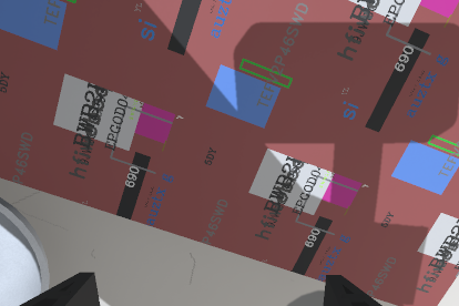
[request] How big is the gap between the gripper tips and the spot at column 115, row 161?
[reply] approximately 7.2cm
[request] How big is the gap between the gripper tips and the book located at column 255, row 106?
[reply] approximately 7.1cm
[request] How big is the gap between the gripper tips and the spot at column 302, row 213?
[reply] approximately 6.8cm
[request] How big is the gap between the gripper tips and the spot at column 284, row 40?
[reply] approximately 8.8cm
